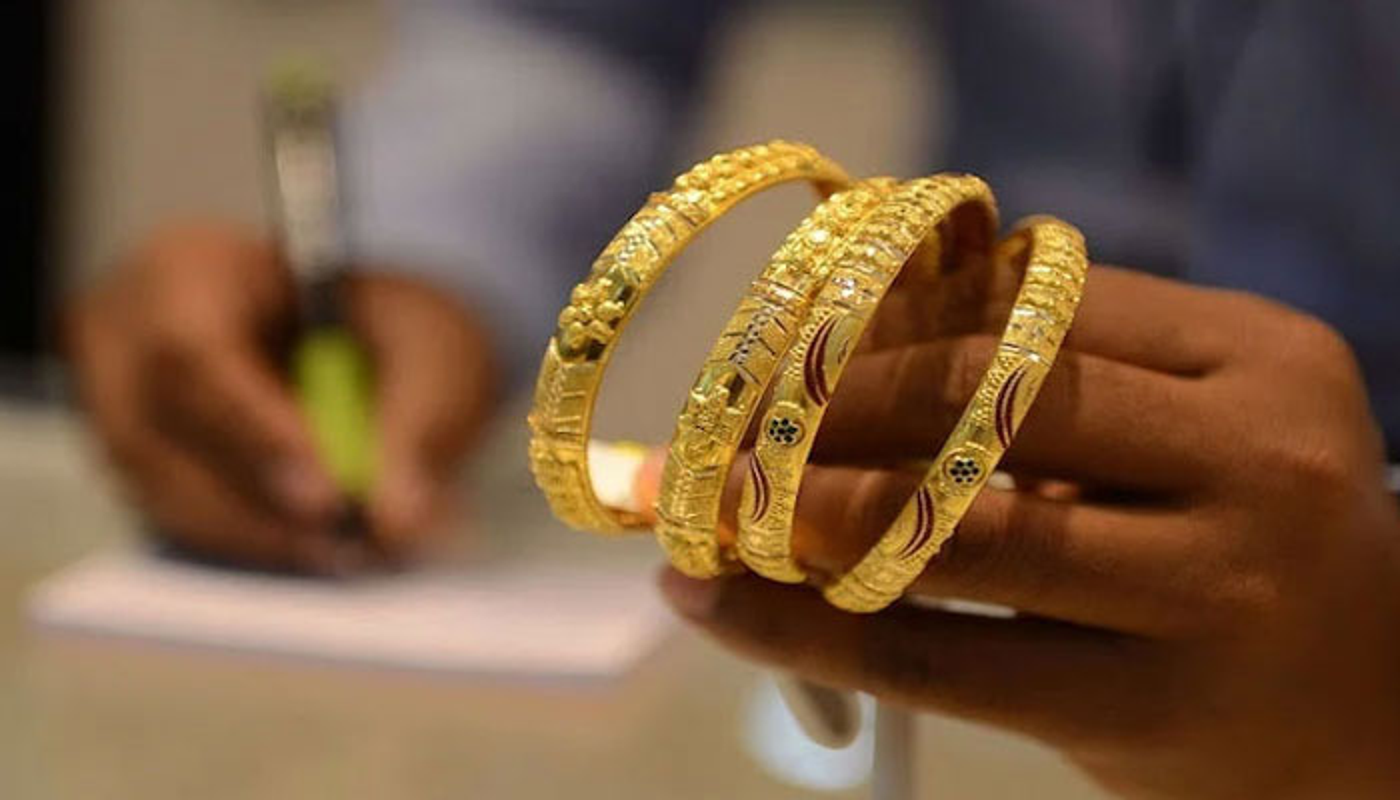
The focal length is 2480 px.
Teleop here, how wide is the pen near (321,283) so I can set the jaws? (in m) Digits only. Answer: 0.014
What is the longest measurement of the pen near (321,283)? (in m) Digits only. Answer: 0.132
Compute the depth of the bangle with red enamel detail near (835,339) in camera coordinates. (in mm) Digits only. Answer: 398
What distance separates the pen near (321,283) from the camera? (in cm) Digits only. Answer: 68.8
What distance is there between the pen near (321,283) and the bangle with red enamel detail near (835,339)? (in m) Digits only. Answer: 0.317
